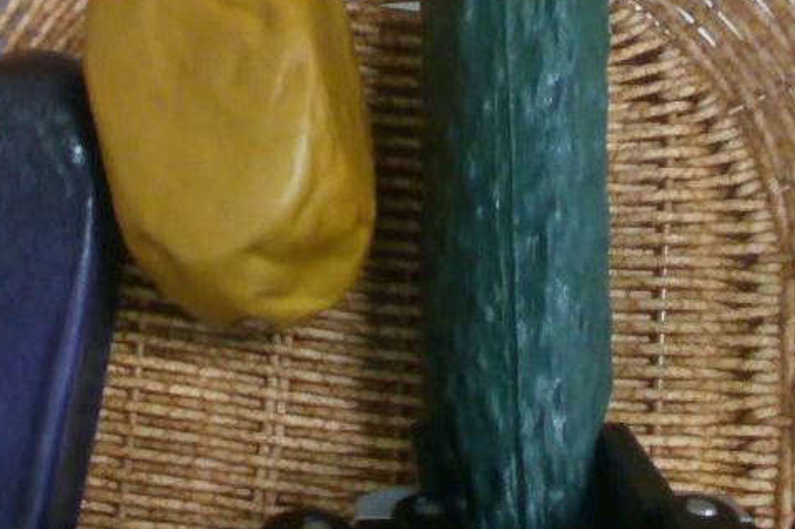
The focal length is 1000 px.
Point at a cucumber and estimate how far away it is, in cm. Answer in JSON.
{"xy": [518, 376], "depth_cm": 15.7}
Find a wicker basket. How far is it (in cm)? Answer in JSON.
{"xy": [747, 77], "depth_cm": 23.1}
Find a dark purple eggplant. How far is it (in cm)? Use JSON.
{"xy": [19, 248], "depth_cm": 20.1}
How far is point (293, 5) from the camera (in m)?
0.19
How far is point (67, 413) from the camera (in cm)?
20.6
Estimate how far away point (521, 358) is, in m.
0.16
